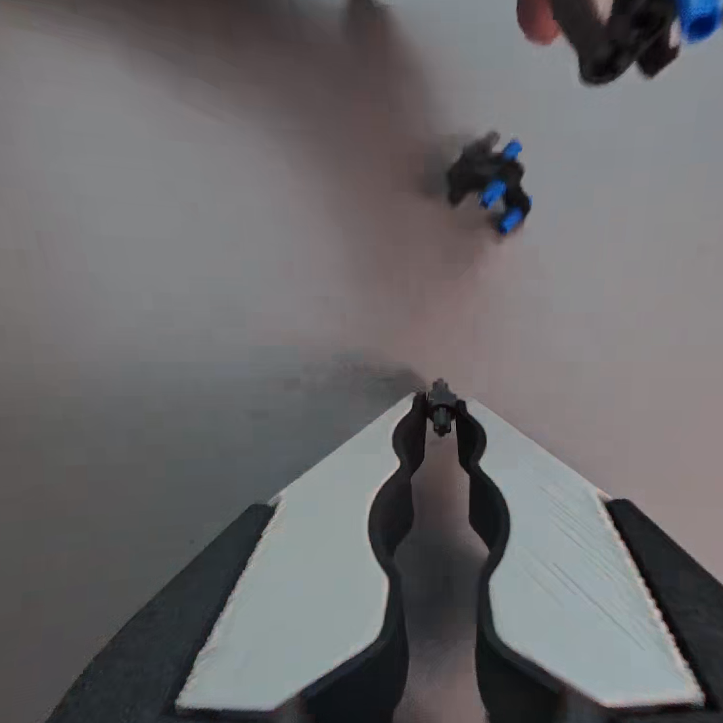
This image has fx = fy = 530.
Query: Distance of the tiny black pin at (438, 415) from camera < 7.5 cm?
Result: no
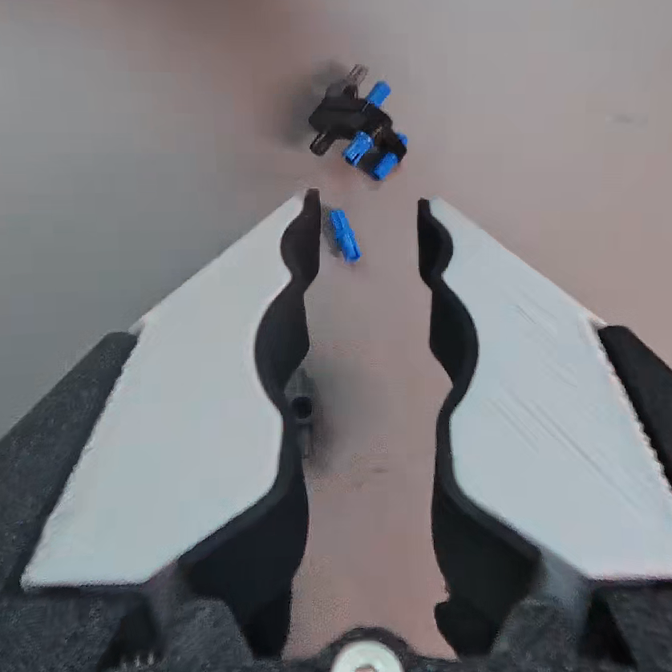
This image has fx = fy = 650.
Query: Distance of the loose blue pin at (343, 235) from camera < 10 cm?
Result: no
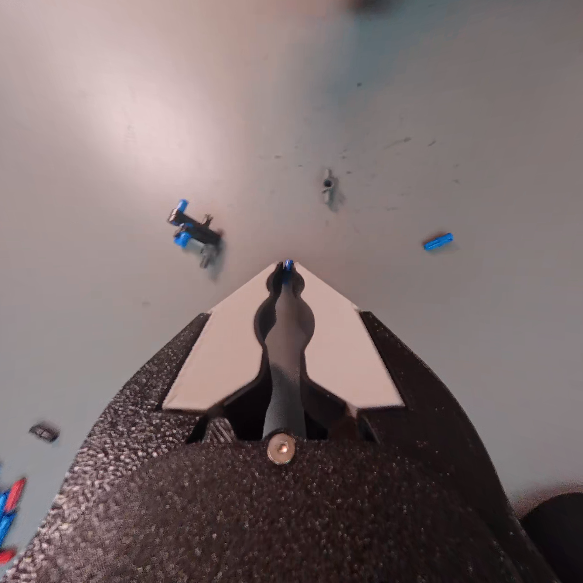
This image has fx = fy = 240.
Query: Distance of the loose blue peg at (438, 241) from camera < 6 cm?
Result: no
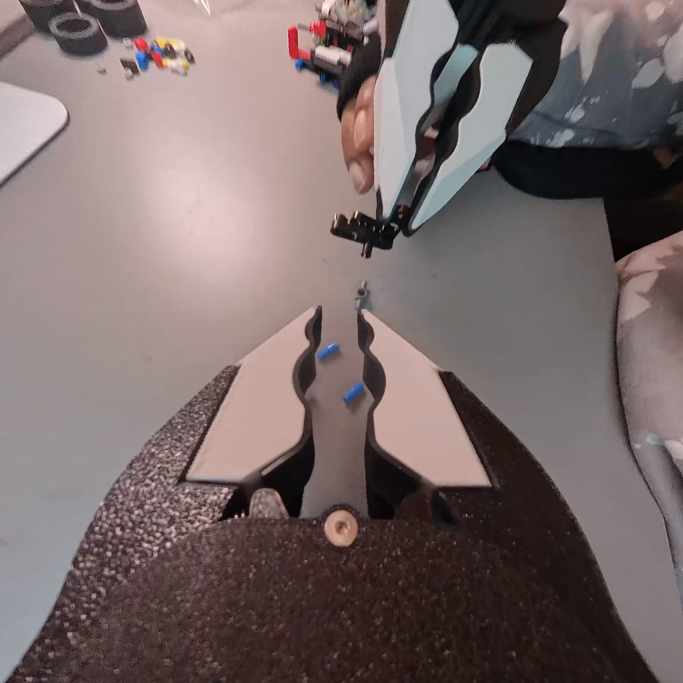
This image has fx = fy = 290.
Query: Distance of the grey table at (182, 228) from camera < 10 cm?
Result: no
